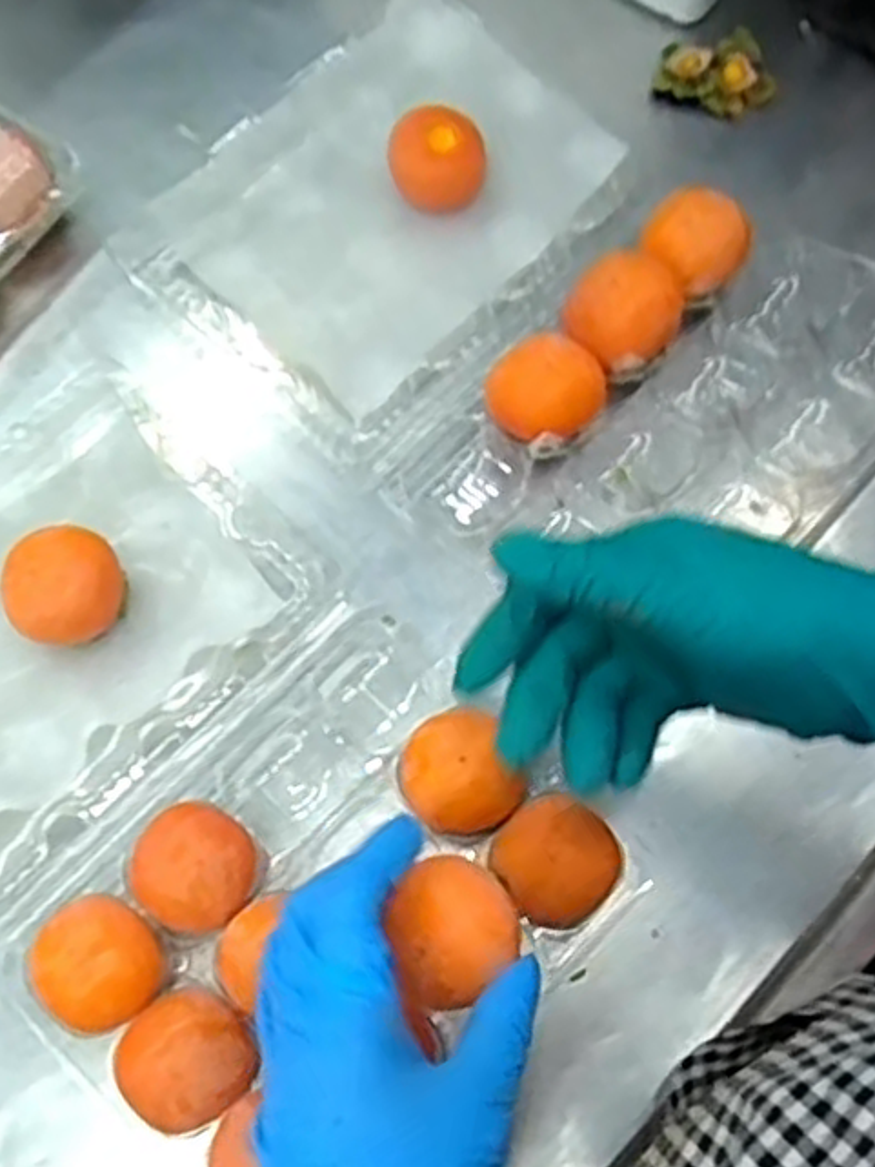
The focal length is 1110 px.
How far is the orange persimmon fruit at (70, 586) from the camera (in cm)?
49.7
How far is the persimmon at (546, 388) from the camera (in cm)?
51.3
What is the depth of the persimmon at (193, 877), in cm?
45.9
